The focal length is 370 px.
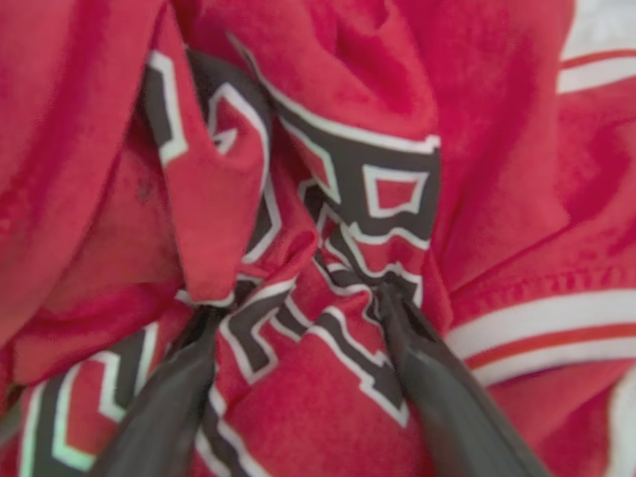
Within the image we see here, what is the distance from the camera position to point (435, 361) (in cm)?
7.4

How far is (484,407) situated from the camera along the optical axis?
65 mm

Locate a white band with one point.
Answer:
(594, 312)

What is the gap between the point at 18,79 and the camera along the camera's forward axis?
5.8cm

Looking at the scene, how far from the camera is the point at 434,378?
2.84 inches
